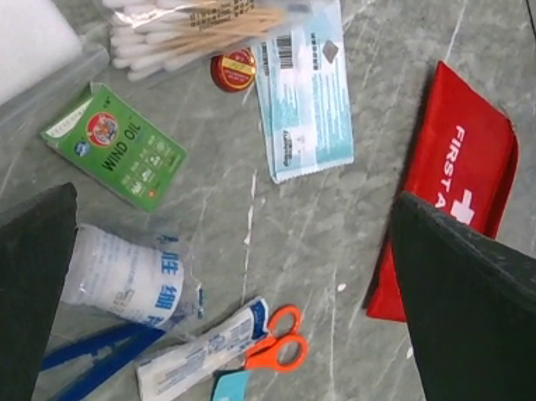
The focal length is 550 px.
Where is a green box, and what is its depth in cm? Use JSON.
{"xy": [101, 135], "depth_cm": 24.2}
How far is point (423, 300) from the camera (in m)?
0.118
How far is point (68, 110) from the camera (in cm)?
23.9
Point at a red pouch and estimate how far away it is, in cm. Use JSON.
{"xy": [462, 167], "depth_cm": 41.8}
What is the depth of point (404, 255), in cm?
13.2
